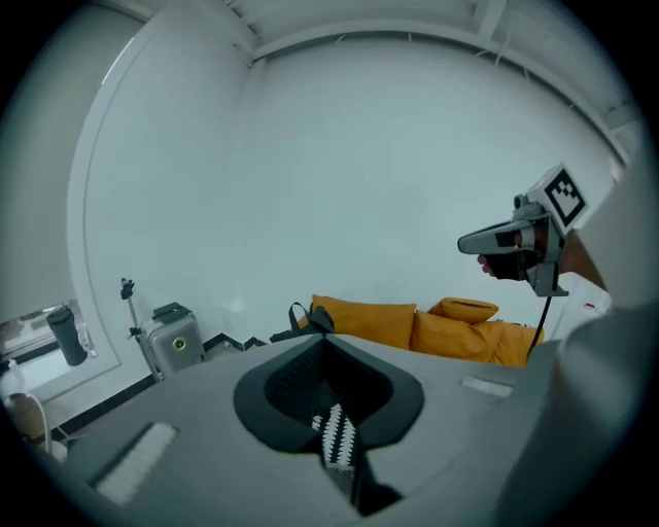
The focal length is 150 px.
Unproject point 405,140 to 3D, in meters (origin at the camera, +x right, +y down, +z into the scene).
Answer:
(0.449, -0.716, 0.719)

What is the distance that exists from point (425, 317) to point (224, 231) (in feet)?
4.970

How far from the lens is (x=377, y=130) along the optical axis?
0.746 metres

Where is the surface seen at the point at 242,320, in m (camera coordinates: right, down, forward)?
(-0.732, 0.500, 1.176)

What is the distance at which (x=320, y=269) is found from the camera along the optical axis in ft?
3.199

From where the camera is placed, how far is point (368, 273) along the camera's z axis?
902mm

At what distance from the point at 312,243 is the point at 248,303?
0.761 m

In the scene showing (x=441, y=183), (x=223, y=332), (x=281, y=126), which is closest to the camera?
(x=441, y=183)

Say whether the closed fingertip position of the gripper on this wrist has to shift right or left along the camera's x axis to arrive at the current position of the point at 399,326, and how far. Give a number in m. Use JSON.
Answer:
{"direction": "right", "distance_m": 0.342}

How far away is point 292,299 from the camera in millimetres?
1064

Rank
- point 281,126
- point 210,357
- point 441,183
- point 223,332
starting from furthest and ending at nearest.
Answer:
point 223,332
point 210,357
point 281,126
point 441,183

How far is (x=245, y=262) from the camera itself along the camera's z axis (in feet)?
3.701

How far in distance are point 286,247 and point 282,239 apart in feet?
0.207

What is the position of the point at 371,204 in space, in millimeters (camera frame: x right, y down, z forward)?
(242, -330, 838)

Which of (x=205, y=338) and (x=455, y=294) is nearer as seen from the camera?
(x=455, y=294)

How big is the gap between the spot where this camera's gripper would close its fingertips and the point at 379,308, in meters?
0.734

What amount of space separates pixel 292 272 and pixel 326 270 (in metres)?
0.240

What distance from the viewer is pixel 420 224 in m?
0.785

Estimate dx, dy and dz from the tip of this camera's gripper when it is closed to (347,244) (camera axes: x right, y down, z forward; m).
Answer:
(0.103, -0.158, 0.798)

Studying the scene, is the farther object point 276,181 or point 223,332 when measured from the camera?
point 223,332

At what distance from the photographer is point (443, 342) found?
0.608 m

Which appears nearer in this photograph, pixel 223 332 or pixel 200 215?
pixel 200 215

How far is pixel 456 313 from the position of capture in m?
0.649

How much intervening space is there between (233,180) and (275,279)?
0.868 m

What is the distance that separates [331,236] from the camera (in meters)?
0.925

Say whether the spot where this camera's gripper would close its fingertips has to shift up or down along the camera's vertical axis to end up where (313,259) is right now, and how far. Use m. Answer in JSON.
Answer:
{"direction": "up", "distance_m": 0.067}

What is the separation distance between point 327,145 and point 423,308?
3.834 ft
